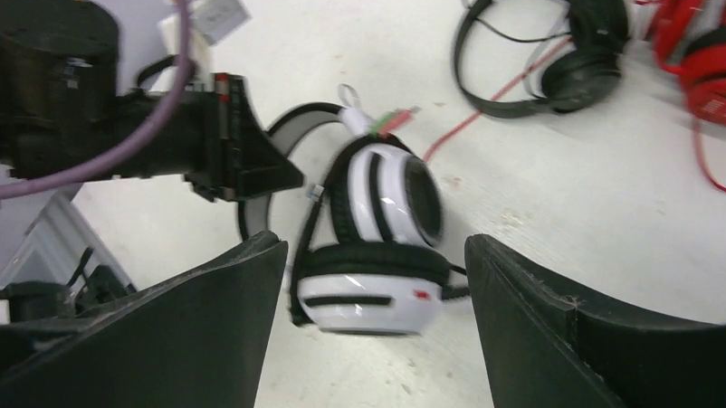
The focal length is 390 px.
(1) The earcup located at <389, 200> or the black headphones located at <575, 78>: which is farther from the fingertips of the gripper?
A) the black headphones
B) the earcup
Solution: A) the black headphones
(2) Given a maximum fingertip travel of 20 cm, is the red headphones located at <724, 82> within reach of the gripper?
A) No
B) Yes
Solution: A) No
